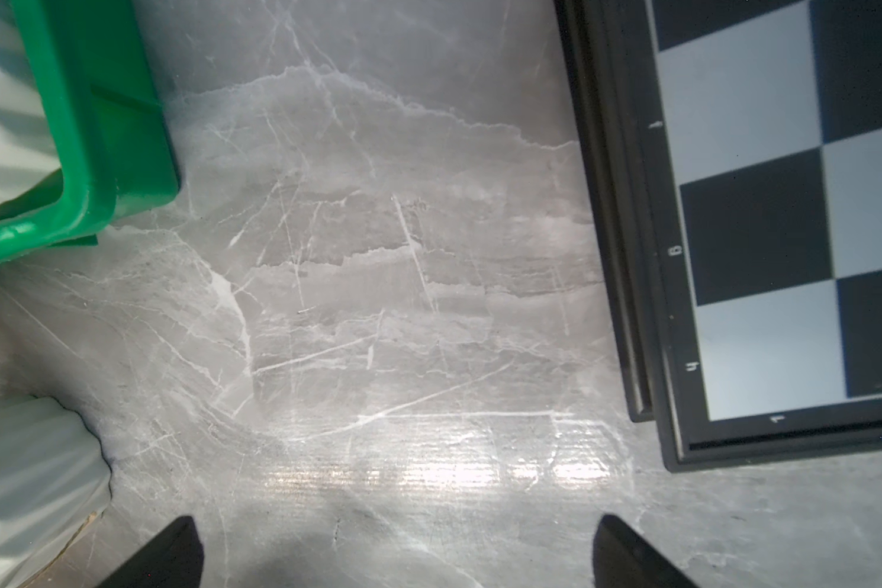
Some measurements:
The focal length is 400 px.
my fingertips and the black-framed chessboard at (772,88): how far apart? In millimeters, please. No need to be exact. Just the number. 151
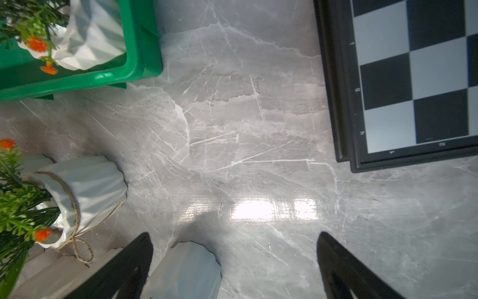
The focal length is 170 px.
my fingertips and the chequered board at (417,37): how far apart? In millimeters, please. No need to be exact. Just the number. 195
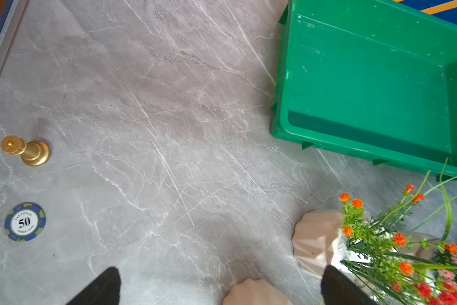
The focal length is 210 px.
my fingertips and the blue poker chip at (25,219): how far apart? In millimeters, please. No need to be exact. Just the number. 269
